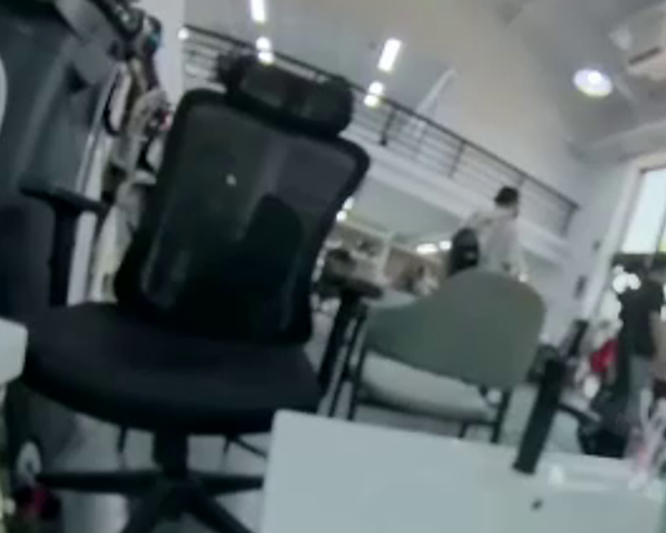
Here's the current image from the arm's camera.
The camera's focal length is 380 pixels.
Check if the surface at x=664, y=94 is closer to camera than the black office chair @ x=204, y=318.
no
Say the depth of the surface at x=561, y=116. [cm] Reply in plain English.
From the viewpoint of this photo, the surface at x=561, y=116 is 600.0 centimetres away.
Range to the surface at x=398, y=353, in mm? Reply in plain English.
The distance from the camera to the surface at x=398, y=353 is 856 millimetres.
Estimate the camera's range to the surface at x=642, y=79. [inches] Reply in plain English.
The surface at x=642, y=79 sits 180.9 inches from the camera.
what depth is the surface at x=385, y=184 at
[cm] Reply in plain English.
Along the camera's viewing axis, the surface at x=385, y=184 is 575.9 centimetres out.
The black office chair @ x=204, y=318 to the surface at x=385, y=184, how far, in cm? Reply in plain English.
The real-world distance between the black office chair @ x=204, y=318 and the surface at x=385, y=184 is approximately 506.9 centimetres.
